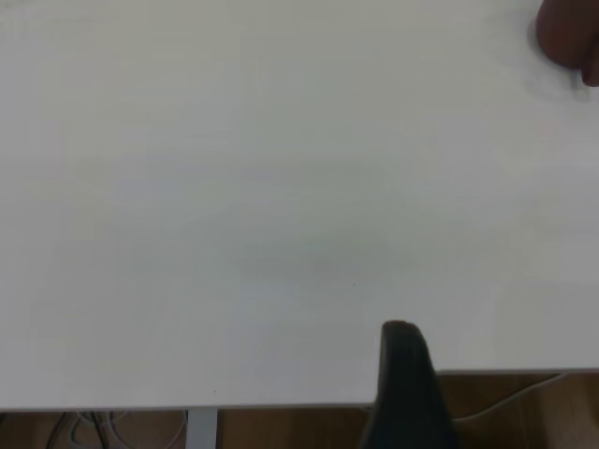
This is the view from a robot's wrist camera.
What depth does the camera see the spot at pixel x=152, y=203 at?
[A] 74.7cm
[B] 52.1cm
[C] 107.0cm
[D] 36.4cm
B
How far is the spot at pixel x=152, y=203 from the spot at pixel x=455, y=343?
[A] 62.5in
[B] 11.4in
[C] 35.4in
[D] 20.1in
B
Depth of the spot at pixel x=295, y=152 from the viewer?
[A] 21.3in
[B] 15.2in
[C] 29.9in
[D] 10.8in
A
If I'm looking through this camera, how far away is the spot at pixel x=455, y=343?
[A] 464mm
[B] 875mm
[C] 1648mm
A
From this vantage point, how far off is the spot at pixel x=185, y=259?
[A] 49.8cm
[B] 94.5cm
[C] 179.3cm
A
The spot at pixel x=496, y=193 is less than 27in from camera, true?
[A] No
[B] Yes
B
